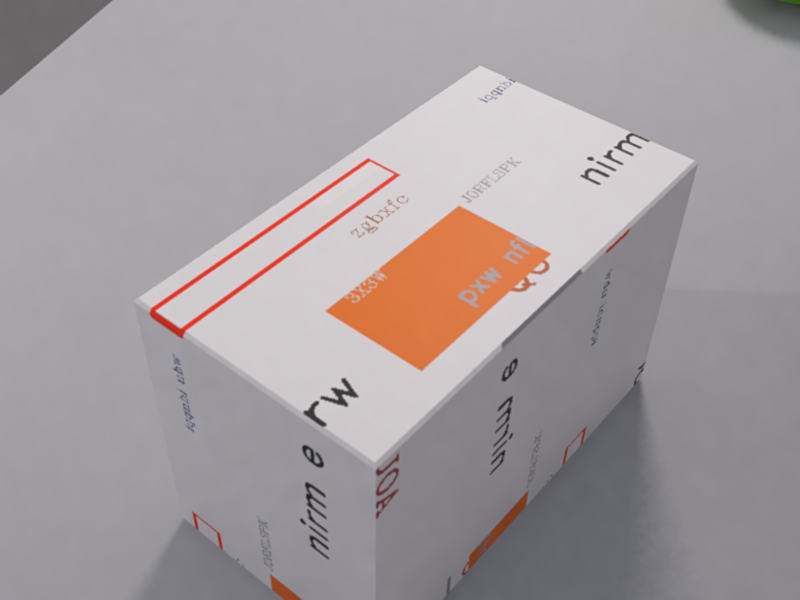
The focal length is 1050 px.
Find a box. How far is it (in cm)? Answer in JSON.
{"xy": [413, 340], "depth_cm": 21.4}
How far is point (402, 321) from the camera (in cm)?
21.8
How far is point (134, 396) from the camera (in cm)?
30.9
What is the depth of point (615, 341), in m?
0.276
